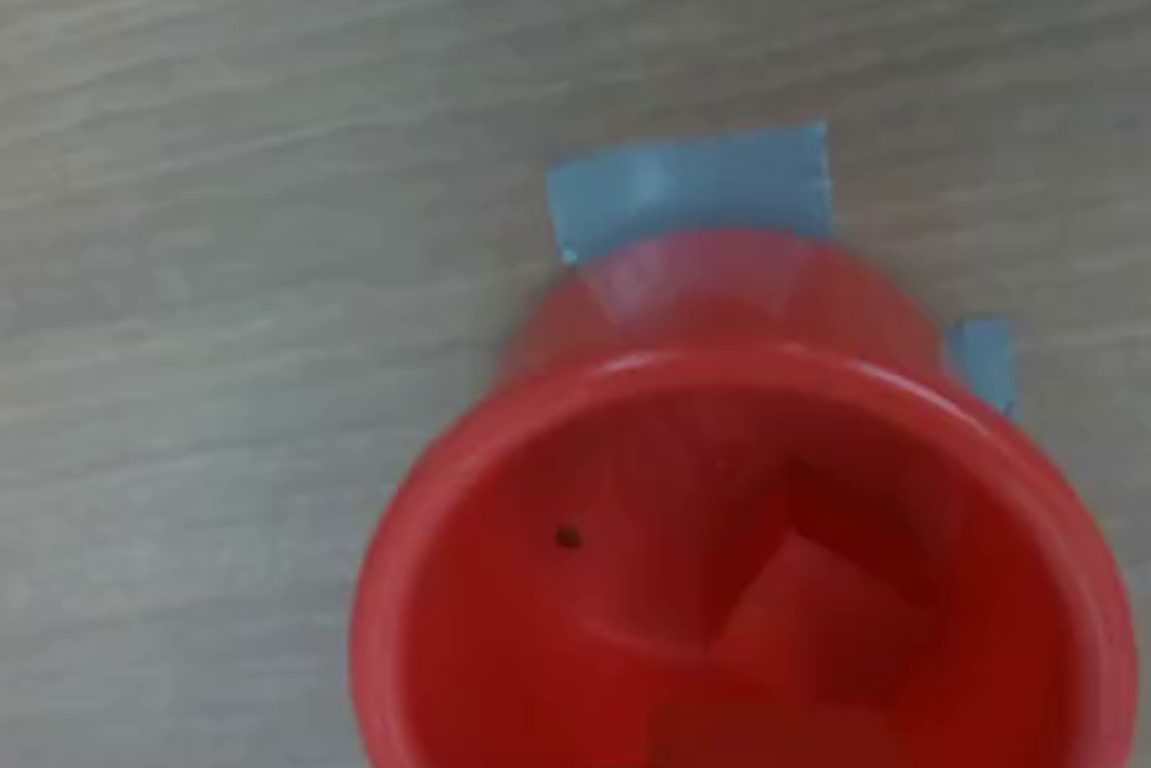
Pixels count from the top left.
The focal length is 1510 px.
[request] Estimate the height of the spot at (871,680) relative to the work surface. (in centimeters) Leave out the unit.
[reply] 3.3
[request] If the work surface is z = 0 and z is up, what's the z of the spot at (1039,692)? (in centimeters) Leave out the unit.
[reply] 6.4
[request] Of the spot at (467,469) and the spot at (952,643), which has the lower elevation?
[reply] spot at (952,643)
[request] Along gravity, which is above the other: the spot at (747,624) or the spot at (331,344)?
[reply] spot at (747,624)
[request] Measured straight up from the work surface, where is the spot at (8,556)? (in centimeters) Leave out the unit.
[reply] 0.0
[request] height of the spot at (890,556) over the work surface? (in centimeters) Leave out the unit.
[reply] 2.3
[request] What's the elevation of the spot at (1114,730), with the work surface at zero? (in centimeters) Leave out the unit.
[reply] 7.6
